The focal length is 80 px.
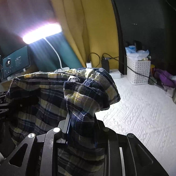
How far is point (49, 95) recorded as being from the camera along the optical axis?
0.14m

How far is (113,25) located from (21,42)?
591 mm

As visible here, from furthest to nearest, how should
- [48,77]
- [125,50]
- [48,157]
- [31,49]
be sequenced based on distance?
1. [31,49]
2. [125,50]
3. [48,77]
4. [48,157]

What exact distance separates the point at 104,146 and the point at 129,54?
13.77 inches

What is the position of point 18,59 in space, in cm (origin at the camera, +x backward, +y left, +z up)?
(-37.5, 44.6, 19.7)

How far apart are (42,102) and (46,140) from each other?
0.10 meters

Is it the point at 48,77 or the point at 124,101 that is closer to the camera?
the point at 48,77

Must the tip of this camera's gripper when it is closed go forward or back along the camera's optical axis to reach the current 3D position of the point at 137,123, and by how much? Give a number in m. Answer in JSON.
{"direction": "forward", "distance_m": 0.075}

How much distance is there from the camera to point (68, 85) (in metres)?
0.10

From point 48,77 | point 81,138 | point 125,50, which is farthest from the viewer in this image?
point 125,50

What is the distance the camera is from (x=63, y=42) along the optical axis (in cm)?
31.3

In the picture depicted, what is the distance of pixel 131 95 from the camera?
299 mm

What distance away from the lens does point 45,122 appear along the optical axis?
13.0 cm

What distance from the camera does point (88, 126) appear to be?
8.1 centimetres

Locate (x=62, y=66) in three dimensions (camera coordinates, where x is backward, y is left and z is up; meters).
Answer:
(-0.449, 0.140, 0.125)

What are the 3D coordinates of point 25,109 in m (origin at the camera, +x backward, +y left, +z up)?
(-0.131, 0.126, -0.043)

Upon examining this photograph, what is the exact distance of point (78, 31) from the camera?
1.087 ft

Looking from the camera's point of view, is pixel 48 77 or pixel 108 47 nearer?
pixel 48 77

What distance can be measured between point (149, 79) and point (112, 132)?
37.8 centimetres

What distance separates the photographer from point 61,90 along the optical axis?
0.13 m

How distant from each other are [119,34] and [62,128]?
1.360 feet

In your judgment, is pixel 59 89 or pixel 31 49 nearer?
pixel 59 89

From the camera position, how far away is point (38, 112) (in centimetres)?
13.8

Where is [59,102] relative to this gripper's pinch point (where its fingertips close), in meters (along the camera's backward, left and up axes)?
(-0.007, 0.039, 0.019)

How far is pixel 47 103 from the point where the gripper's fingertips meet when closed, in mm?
66

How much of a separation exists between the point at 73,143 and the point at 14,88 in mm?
142

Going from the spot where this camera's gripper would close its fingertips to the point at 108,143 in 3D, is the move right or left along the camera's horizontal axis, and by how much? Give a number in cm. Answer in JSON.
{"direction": "right", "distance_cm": 2.8}
